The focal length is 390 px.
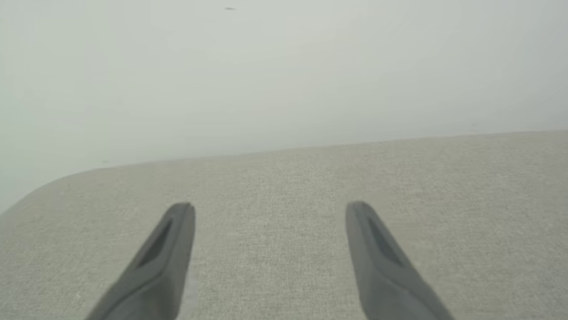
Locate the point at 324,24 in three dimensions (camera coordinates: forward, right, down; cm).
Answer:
(58.7, 6.2, -20.2)

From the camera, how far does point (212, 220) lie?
0.353 meters

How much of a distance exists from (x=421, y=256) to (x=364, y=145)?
214mm

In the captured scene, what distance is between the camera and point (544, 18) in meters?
0.563

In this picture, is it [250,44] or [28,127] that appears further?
[28,127]

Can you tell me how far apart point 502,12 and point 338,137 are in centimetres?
30.4

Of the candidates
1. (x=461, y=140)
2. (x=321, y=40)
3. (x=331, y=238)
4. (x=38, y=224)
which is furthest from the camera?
(x=321, y=40)

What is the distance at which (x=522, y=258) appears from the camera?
26.3 cm

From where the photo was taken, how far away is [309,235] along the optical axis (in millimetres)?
315

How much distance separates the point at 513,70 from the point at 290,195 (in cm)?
45.1

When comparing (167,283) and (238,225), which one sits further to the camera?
(238,225)

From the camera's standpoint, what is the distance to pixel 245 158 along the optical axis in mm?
482

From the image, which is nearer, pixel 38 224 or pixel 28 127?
pixel 38 224

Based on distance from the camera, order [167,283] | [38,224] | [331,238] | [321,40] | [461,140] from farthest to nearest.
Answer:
[321,40] > [461,140] > [38,224] > [331,238] > [167,283]

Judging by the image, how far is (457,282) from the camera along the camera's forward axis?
0.823 ft

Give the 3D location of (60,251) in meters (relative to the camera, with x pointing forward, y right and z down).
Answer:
(0.347, -0.207, 0.085)

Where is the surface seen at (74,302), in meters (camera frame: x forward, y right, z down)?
(0.280, -0.158, 0.108)

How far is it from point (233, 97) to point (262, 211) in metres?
0.335

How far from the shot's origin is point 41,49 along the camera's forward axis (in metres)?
0.636

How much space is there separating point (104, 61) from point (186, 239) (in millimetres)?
636

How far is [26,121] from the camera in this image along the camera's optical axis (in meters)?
0.703

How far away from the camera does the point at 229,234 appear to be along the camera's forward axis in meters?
0.329

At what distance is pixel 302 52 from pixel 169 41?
20.9cm
